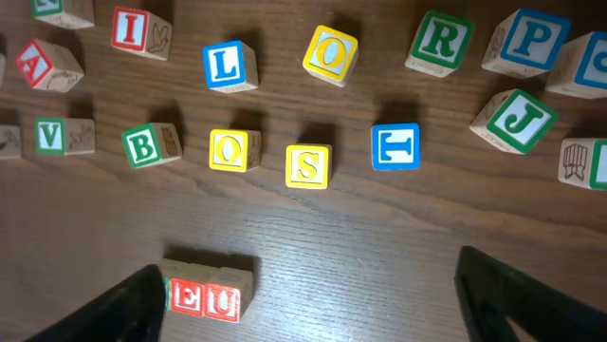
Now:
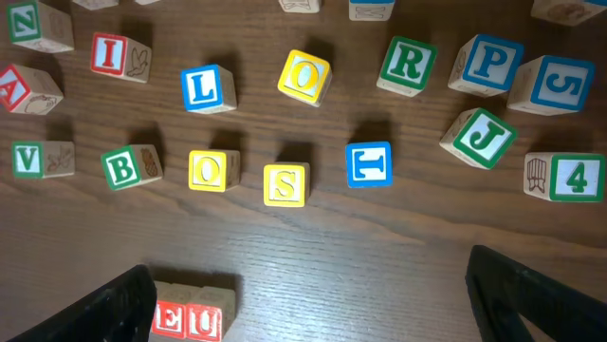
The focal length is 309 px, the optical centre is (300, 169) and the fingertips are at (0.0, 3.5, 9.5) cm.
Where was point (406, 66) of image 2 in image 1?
[439, 44]
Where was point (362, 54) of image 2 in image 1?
[391, 32]
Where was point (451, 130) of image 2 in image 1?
[484, 113]
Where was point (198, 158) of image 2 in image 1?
[219, 137]
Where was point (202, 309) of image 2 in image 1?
[220, 289]
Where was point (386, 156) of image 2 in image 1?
[414, 138]
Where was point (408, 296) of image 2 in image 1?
[429, 284]
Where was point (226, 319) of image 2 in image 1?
[243, 300]
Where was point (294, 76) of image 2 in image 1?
[320, 53]
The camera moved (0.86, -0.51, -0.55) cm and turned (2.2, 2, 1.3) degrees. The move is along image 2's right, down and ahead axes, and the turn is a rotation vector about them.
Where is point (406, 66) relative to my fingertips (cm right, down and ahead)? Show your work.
In image 1: (439, 44)
Lens distortion: small
Corrected for the turn = (439, 44) rotated by (-2.2, -2, -1.3) degrees = (422, 56)
Parallax in x = 422 - 406 = 16 px
Pixels from centre = 422 - 300 = 122 px
Depth = (focal length * move right - pixels from centre * move ahead) / parallax = (309 * 0.86 - 122 * (-0.55)) / 16 = (265.74 - (-67.1)) / 16 = 332.84 / 16 = 20.8 cm
Right of the camera = (x - centre x) * depth / focal length = (406 - 300) * 20.8 / 309 = 7.1 cm
Down from the camera = (y - centre y) * depth / focal length = (66 - 169) * 20.8 / 309 = -6.9 cm
From the fingertips = (right, down, depth) - fingertips = (7.1, -6.9, 20.8) - (0.0, 3.5, 9.5) = (7.1, -10.4, 11.3) cm
Between the fingers? no
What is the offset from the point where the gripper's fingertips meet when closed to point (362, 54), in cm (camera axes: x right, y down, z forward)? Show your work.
In image 1: (391, 32)
Lens distortion: small
Corrected for the turn = (391, 32) rotated by (-2.2, -2, -1.3) degrees = (375, 45)
Parallax in x = 375 - 362 = 13 px
Pixels from centre = 375 - 300 = 75 px
Depth = (focal length * move right - pixels from centre * move ahead) / parallax = (309 * 0.86 - 75 * (-0.55)) / 13 = (265.74 - (-41.25)) / 13 = 306.99 / 13 = 23.6 cm
Right of the camera = (x - centre x) * depth / focal length = (362 - 300) * 23.6 / 309 = 4.7 cm
Down from the camera = (y - centre y) * depth / focal length = (54 - 169) * 23.6 / 309 = -8.8 cm
From the fingertips = (right, down, depth) - fingertips = (4.7, -8.8, 23.6) - (0.0, 3.5, 9.5) = (4.7, -12.3, 14.1) cm
Between the fingers? no
